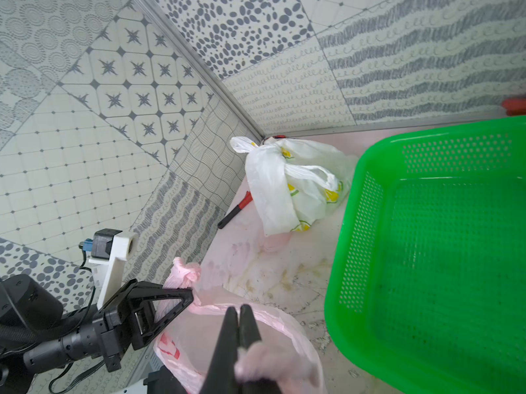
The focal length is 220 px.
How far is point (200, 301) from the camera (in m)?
0.309
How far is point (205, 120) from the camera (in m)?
0.796
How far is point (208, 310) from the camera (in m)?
0.299
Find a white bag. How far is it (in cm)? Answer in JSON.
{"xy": [298, 173], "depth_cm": 44.0}
